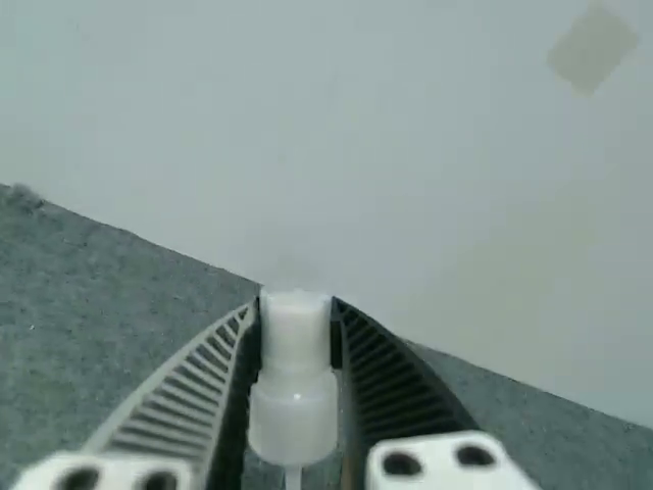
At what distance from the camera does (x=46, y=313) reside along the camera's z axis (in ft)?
1.249

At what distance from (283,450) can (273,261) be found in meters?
0.380

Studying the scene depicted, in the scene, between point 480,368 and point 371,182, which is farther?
point 480,368

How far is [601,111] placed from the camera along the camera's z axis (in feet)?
1.401

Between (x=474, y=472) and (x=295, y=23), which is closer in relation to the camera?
(x=474, y=472)

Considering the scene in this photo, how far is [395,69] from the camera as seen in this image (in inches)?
15.99

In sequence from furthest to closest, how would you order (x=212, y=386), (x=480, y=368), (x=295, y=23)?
(x=480, y=368)
(x=295, y=23)
(x=212, y=386)

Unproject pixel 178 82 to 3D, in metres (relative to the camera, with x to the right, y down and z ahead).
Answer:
(-0.131, -0.146, 0.409)

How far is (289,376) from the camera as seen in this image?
130 millimetres

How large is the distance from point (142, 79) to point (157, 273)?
7.51 inches

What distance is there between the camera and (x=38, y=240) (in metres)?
0.441

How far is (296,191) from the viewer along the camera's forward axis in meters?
0.467

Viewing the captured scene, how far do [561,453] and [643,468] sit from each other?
163mm

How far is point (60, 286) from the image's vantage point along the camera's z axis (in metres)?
0.411

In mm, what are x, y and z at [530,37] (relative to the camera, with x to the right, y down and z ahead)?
(173, -178, 392)

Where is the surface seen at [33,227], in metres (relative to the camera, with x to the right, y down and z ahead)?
(-0.287, -0.020, 0.453)

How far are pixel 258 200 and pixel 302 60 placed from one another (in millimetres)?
143

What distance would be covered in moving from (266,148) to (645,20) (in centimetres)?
34.4

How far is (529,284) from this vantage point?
53.5 centimetres

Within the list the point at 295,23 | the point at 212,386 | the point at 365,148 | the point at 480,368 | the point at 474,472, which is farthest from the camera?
the point at 480,368

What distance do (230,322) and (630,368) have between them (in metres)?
0.669

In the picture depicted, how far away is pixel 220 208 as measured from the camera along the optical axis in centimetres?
47.6

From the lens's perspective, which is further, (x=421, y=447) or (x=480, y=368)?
(x=480, y=368)
